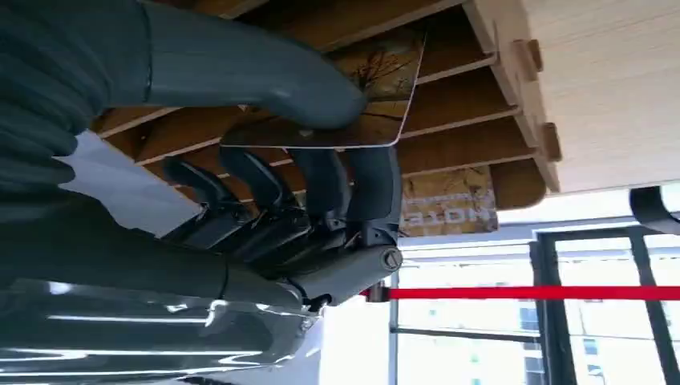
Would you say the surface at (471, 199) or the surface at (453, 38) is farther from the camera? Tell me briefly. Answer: It's the surface at (471, 199).
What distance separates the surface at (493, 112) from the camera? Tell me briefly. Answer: It's 13.5 cm away.
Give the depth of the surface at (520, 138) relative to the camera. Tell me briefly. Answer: It's 15.0 cm away.
